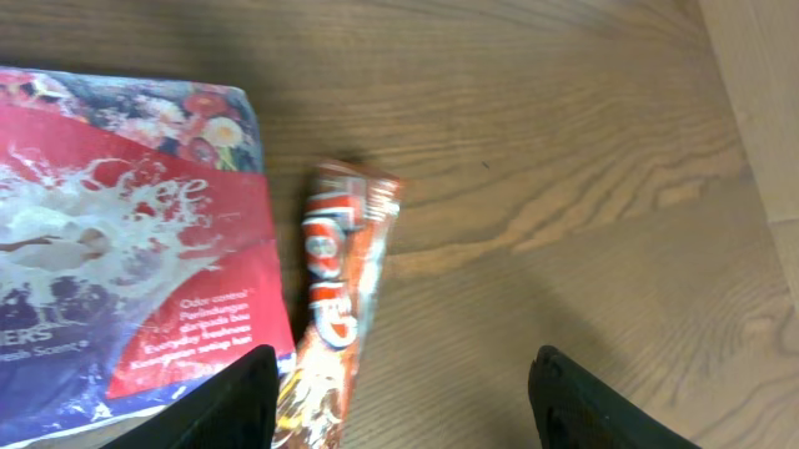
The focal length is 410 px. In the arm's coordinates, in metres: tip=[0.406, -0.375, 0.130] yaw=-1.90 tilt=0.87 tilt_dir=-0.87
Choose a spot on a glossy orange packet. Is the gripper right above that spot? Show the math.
Glossy orange packet: pixel (353, 201)
Going straight down, the gripper lands at: (293, 351)
Error right in the image: about 0.033 m
Error up in the image: about 0.075 m
Image right, in the arm's axes = (cos(yaw), sin(yaw)) = (cos(-1.90), sin(-1.90)) = (-0.323, -0.946)
Image up, in the arm's axes = (-sin(yaw), cos(yaw)) = (0.946, -0.323)
Move = error right * image right + error up * image up = 0.033 * (-0.323, -0.946) + 0.075 * (0.946, -0.323) = (0.060, -0.055) m
Target = tip + move = (0.406, -0.375) + (0.060, -0.055) = (0.466, -0.430) m
Length of the move = sqrt(0.060^2 + (-0.055)^2) = 0.081 m
Lined up (within 0.02 m)? 0.081 >= 0.02, so no
